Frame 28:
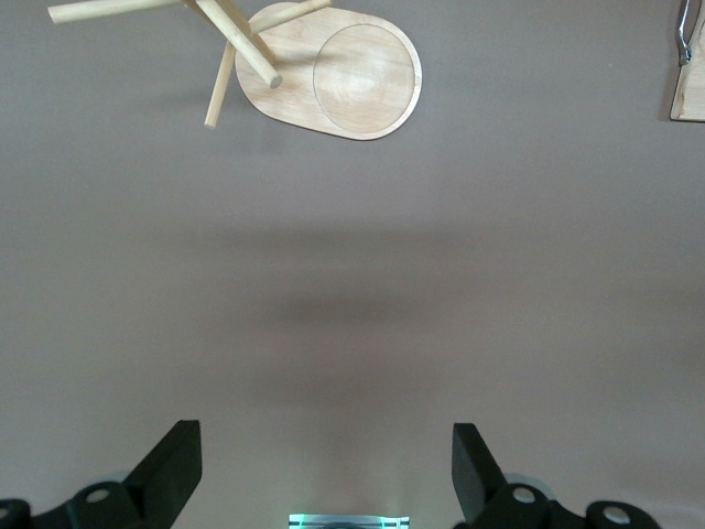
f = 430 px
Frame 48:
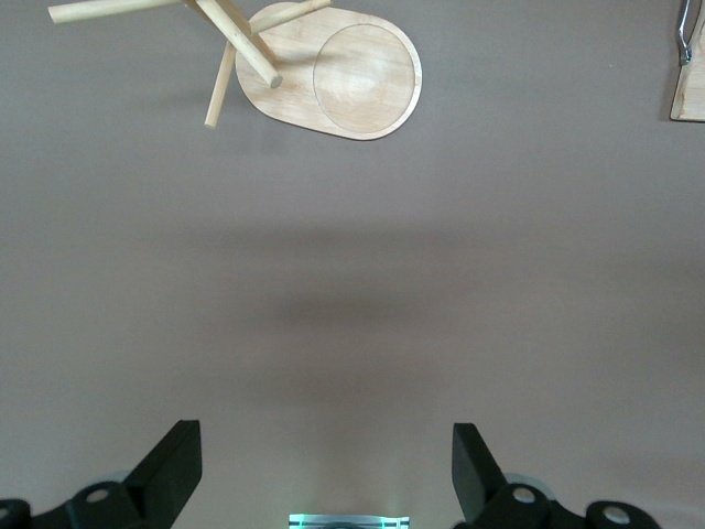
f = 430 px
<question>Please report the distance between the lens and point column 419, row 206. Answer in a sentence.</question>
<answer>Seen from the camera, point column 419, row 206 lies at a depth of 21.4 inches.</answer>
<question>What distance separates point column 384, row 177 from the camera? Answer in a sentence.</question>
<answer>Relative to the camera, point column 384, row 177 sits at a depth of 20.9 inches.</answer>
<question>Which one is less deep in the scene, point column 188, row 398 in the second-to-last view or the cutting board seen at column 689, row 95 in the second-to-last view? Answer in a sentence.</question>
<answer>Of point column 188, row 398 in the second-to-last view and the cutting board seen at column 689, row 95 in the second-to-last view, nearest the camera position is the cutting board seen at column 689, row 95 in the second-to-last view.</answer>
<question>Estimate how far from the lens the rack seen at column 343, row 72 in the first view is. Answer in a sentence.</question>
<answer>Seen from the camera, the rack seen at column 343, row 72 in the first view lies at a depth of 19.2 inches.</answer>
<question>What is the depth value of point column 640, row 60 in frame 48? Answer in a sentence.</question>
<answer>The camera is separated from point column 640, row 60 in frame 48 by 19.5 inches.</answer>
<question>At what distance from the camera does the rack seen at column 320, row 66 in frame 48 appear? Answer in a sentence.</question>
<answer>The depth of the rack seen at column 320, row 66 in frame 48 is 19.2 inches.</answer>
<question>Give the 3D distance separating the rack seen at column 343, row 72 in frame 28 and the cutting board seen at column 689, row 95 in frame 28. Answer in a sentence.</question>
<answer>A straight line from the rack seen at column 343, row 72 in frame 28 to the cutting board seen at column 689, row 95 in frame 28 would be 16.1 inches long.</answer>
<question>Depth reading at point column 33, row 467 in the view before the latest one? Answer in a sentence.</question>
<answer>Point column 33, row 467 in the view before the latest one has a depth from the camera of 25.6 inches.</answer>
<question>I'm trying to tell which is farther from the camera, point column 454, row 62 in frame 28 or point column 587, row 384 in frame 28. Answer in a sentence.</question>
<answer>When point column 454, row 62 in frame 28 and point column 587, row 384 in frame 28 are compared by camera distance, the farther is point column 587, row 384 in frame 28.</answer>
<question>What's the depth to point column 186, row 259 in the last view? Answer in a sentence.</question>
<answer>Measured from the camera, point column 186, row 259 in the last view is 22.0 inches away.</answer>
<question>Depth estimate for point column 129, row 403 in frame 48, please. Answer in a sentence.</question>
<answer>Looking through the camera, point column 129, row 403 in frame 48 is about 24.5 inches away.</answer>
